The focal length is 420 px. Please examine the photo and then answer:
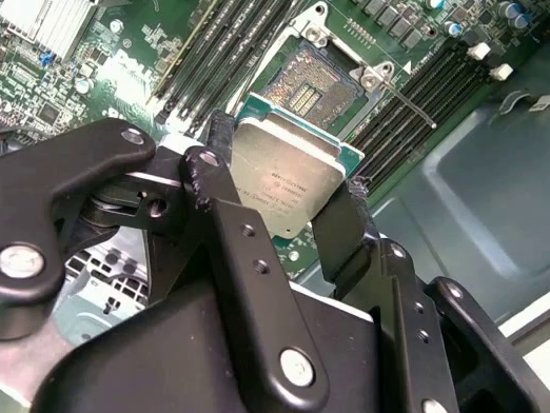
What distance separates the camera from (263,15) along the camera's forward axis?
0.244 m

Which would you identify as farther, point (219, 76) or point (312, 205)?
point (219, 76)

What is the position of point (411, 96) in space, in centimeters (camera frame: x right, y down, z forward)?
(8.7, -7.1, 26.8)

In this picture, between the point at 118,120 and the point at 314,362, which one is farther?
the point at 118,120

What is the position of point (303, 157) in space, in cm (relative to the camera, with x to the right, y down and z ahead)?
(1.0, -1.7, 14.3)

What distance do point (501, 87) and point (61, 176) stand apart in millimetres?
273

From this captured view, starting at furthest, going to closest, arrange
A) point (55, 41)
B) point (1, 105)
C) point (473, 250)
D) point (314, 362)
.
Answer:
point (1, 105) > point (55, 41) > point (473, 250) > point (314, 362)

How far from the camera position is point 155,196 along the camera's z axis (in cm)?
10.5

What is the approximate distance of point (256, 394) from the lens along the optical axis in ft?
0.202

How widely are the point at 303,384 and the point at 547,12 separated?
0.917 feet

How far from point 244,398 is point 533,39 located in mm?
282

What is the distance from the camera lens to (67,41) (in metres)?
0.244

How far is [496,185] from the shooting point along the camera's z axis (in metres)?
0.229

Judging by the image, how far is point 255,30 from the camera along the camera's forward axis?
0.248 meters

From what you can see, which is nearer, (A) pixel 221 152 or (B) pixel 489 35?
(A) pixel 221 152

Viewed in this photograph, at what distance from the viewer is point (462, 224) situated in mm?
230

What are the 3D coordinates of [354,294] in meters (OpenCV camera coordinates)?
(0.022, 0.024, 0.117)

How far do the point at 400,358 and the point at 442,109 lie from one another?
0.749ft

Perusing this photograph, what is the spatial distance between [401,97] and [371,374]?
0.635ft

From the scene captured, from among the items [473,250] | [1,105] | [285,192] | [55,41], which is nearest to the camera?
[285,192]

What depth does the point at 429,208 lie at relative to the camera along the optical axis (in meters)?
0.260

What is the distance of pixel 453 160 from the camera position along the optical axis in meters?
0.273

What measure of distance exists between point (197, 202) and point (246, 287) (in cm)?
3.0
